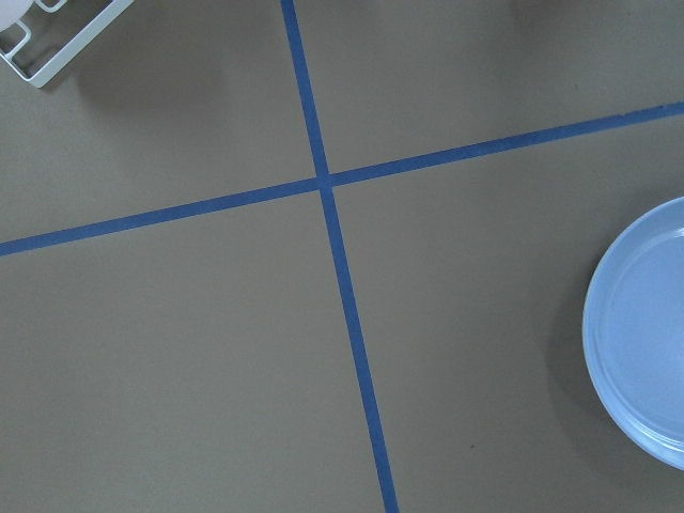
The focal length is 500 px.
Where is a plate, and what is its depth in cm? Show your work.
Location: (642, 330)
Endpoints: (632, 222), (632, 440)
Size in pixels = 440 - 222 = 218 px
Physical size: about 15.3 cm
Depth = focal length * physical size / size in pixels = 500 * 15.3 / 218 = 35.1 cm
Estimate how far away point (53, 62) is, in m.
0.378
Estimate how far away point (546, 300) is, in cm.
37.5
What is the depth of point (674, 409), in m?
0.360
